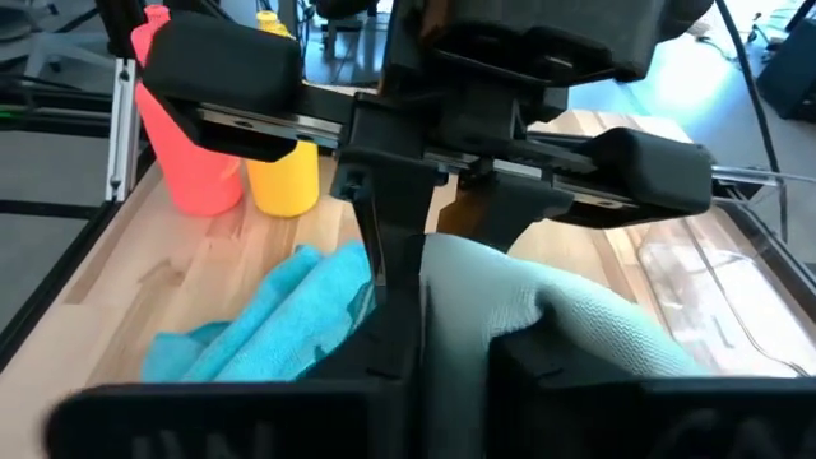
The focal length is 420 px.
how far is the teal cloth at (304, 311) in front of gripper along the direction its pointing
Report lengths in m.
0.180 m more.
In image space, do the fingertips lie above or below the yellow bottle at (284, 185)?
The fingertips appear below the yellow bottle at (284, 185) in the camera image.
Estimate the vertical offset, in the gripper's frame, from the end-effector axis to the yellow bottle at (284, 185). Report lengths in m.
Move the gripper 0.053 m down.
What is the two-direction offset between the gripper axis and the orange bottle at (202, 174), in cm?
It's 20.8 cm left and 3.7 cm down in the gripper's frame.
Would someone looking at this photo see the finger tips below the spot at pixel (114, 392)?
No.
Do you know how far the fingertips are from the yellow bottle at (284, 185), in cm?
That's about 34.3 cm.
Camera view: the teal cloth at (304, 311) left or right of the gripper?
My answer: left.
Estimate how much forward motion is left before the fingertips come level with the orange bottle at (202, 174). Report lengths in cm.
29.5 cm more.
